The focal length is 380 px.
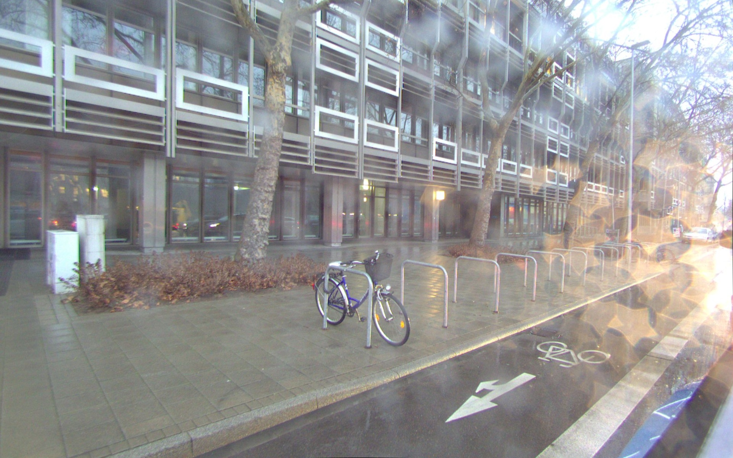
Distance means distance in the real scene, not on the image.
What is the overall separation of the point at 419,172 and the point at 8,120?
581 inches

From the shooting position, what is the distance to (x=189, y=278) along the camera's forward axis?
7.25 meters

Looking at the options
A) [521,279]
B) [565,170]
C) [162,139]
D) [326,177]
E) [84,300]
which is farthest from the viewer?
[565,170]

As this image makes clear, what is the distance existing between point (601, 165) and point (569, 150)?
1285cm

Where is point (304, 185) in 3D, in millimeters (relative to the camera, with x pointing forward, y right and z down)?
(22003, -3333, -2198)

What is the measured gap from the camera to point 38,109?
31.9 ft

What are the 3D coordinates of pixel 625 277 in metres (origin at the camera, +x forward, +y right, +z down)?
(10.85, 7.57, 1.46)

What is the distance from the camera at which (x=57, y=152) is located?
1252 centimetres

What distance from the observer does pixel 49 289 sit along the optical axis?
6614 mm

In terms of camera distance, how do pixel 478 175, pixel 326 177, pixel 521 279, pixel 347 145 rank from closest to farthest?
1. pixel 521 279
2. pixel 347 145
3. pixel 326 177
4. pixel 478 175

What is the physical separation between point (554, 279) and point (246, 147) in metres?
10.0

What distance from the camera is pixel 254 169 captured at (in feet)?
27.8

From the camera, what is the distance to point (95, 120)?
10.5m

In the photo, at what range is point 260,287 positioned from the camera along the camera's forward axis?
7348 millimetres

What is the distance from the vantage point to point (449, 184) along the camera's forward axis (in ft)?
73.1

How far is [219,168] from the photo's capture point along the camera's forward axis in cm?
1620

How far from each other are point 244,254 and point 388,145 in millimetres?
10385

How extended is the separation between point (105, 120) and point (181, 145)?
83.1 inches

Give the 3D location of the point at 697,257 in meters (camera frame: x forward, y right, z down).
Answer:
(18.97, 16.81, 1.59)

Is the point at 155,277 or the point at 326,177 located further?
the point at 326,177

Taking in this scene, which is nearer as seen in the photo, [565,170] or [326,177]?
[326,177]

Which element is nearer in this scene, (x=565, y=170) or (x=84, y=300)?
(x=84, y=300)

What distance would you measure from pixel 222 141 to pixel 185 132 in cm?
131
